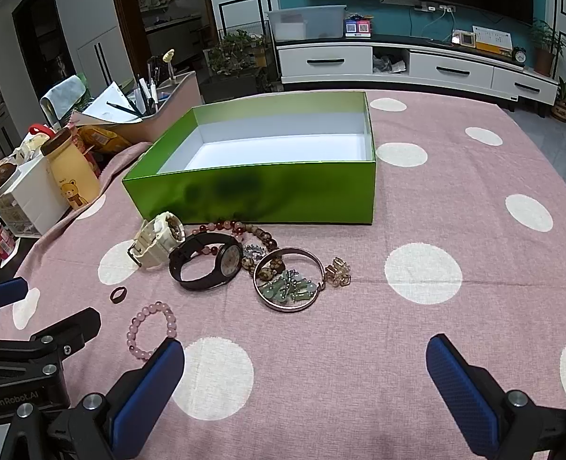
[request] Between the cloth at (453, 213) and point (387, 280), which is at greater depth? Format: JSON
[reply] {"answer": "cloth at (453, 213)"}
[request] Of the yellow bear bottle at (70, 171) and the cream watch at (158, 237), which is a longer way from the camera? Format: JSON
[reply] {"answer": "yellow bear bottle"}
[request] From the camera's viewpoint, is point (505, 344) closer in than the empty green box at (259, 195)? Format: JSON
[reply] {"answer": true}
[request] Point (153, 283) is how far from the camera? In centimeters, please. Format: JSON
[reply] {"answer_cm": 27.9}
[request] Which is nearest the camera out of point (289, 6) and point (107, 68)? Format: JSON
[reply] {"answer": "point (289, 6)"}
